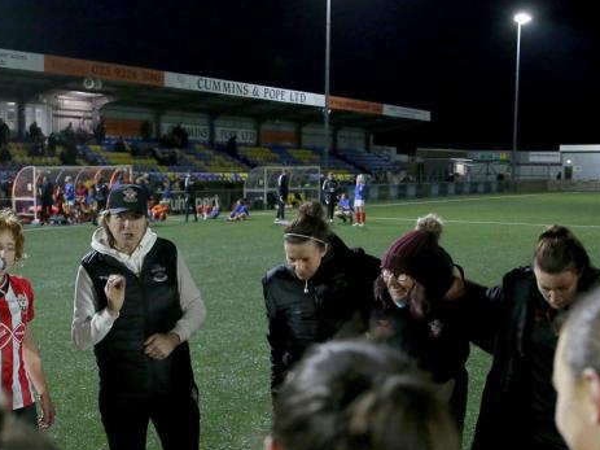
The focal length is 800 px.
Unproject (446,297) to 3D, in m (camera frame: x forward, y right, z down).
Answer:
(3.72, 0.65, 0.33)

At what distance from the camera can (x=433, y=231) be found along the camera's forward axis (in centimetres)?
404

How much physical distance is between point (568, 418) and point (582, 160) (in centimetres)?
7783

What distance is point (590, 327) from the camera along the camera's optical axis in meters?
1.62

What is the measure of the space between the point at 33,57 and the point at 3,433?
37.0 metres

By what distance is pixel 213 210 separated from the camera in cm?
2980

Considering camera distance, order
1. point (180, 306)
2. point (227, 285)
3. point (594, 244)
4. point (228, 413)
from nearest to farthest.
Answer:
point (180, 306) → point (228, 413) → point (227, 285) → point (594, 244)

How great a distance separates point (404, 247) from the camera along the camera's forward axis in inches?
146

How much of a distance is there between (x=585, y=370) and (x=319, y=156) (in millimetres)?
56608

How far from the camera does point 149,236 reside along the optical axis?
393 cm

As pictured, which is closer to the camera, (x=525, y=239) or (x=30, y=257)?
(x=30, y=257)

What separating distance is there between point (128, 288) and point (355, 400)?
8.89 ft

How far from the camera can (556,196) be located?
50072mm

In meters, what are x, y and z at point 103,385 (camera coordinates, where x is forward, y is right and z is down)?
(3.78, -0.96, 0.78)

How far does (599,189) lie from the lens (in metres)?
63.6

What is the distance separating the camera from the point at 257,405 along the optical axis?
646 cm

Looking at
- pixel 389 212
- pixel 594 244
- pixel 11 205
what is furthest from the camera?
pixel 389 212

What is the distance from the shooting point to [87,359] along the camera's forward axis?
25.5 ft

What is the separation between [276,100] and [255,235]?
2817 cm

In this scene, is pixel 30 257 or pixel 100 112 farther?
pixel 100 112

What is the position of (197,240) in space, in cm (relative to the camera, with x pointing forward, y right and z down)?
(2059, -265, 40)

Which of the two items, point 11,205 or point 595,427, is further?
point 11,205

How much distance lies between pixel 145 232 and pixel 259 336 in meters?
5.34
